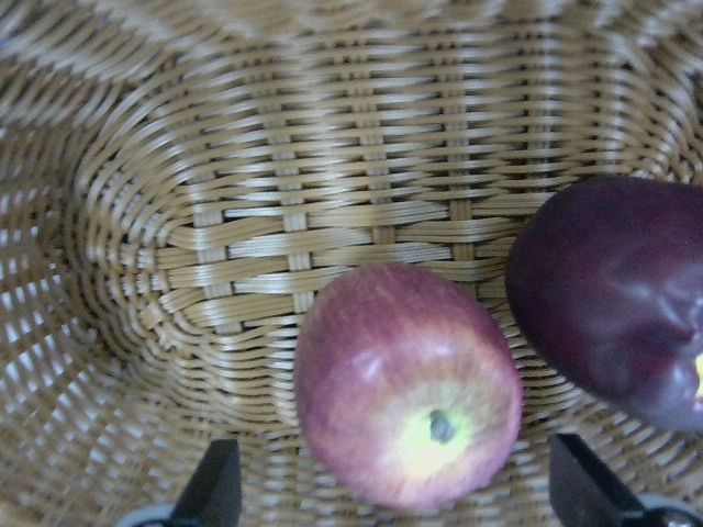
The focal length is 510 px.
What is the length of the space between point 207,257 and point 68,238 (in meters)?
0.053

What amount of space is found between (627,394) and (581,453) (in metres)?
0.024

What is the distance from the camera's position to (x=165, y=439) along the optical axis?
0.216 metres

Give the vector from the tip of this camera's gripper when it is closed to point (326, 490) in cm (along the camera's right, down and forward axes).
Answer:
(-2.3, 3.9, 5.8)

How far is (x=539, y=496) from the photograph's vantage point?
0.216 metres

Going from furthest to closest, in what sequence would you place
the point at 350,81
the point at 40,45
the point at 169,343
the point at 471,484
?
1. the point at 169,343
2. the point at 350,81
3. the point at 471,484
4. the point at 40,45

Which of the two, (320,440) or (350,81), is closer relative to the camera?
(320,440)

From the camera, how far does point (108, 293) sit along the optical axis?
0.671 feet

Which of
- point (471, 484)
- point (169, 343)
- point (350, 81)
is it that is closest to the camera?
point (471, 484)

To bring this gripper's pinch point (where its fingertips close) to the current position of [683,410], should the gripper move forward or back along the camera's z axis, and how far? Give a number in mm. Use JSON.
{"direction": "back", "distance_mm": 24}

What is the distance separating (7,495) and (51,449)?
21 mm

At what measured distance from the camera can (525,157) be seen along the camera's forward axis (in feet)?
0.653

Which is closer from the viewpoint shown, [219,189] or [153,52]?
[153,52]

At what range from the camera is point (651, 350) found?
0.134m

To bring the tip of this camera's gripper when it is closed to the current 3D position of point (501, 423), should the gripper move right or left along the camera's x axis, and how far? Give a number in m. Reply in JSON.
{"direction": "right", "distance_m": 0.034}

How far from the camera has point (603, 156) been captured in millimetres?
201

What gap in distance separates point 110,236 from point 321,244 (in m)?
0.082

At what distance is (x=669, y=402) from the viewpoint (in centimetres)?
13.6

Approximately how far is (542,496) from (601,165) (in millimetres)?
140

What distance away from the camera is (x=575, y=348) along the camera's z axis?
0.149 metres

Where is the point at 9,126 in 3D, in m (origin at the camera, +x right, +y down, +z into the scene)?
(-0.105, -0.042, 0.155)

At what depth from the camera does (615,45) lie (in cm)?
19.0

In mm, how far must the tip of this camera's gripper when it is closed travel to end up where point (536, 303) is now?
64

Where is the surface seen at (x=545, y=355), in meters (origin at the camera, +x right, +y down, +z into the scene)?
(0.062, 0.030, 0.165)

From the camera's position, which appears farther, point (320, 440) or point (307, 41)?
point (307, 41)

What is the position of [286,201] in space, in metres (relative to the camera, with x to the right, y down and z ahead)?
(-0.026, -0.024, 0.197)

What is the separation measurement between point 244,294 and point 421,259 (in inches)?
2.89
